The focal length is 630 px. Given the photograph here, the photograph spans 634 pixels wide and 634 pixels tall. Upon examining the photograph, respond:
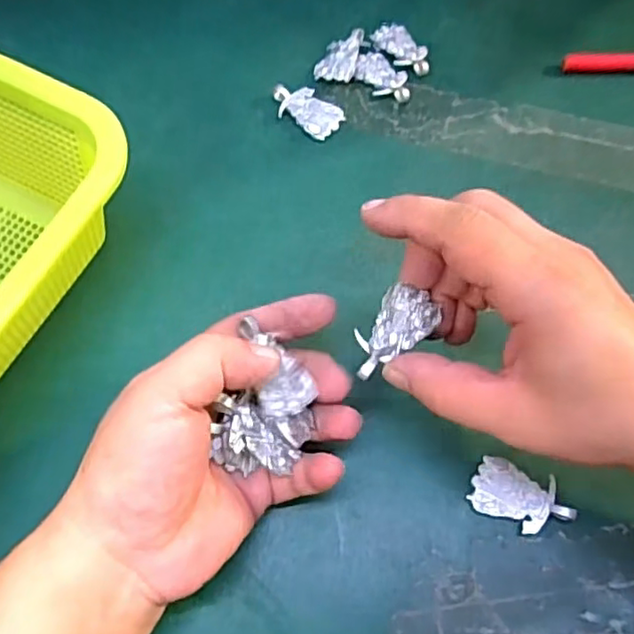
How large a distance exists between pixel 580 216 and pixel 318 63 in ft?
0.572

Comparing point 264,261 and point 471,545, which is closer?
point 471,545

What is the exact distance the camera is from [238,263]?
0.328 m

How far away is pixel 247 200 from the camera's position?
0.342 m

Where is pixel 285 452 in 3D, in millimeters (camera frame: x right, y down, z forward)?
(-13, 55, 257)

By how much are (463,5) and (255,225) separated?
0.200 m

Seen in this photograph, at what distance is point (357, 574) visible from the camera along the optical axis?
267 mm

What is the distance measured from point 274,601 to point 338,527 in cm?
4.0

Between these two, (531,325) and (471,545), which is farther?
(471,545)

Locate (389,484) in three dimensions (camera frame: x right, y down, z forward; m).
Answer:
(0.032, 0.075, 0.283)

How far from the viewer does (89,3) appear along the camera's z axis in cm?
40.7

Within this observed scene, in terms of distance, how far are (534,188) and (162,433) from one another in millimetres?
241

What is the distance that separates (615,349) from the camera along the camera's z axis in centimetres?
20.3

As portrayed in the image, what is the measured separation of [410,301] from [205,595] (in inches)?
5.84

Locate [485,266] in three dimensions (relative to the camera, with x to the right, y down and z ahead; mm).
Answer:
(56, -17, 210)

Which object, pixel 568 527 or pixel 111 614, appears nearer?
pixel 111 614

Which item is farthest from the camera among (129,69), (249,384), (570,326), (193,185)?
(129,69)

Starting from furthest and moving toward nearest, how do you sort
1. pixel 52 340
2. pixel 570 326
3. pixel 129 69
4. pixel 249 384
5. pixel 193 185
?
pixel 129 69 → pixel 193 185 → pixel 52 340 → pixel 249 384 → pixel 570 326

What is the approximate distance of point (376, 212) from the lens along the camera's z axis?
0.232 m

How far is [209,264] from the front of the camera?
0.327m

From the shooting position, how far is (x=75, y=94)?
0.276 m

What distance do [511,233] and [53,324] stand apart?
218 mm

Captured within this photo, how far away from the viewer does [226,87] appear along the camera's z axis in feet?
1.231
